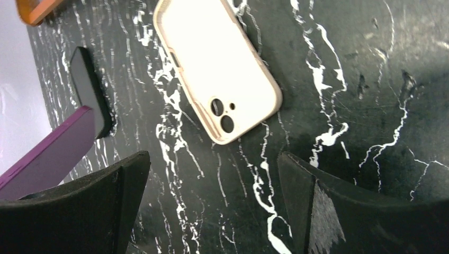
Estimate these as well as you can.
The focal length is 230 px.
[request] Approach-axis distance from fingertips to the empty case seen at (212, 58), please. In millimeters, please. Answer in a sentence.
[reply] In the gripper's forward direction, the gap from the tips to the empty case seen at (212, 58) measures 92mm.
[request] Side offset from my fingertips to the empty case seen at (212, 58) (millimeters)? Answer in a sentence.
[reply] The off-center distance of the empty case seen at (212, 58) from the gripper centerline is 2mm to the left.
